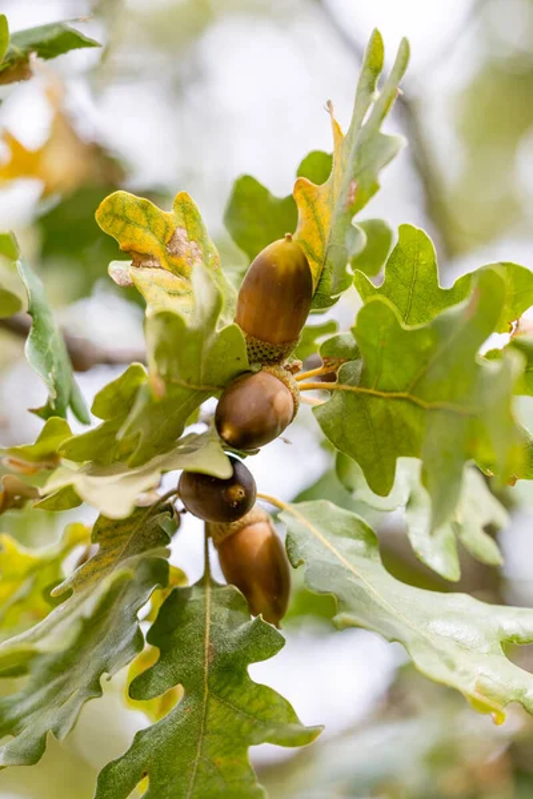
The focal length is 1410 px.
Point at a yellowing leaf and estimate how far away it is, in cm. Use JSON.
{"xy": [349, 175], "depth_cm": 30.1}
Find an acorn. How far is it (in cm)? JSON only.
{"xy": [275, 301], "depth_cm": 31.5}
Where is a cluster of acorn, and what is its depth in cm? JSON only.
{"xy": [256, 426], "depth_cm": 30.0}
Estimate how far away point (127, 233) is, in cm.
33.3
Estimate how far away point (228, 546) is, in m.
0.361
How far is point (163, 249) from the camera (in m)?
0.333
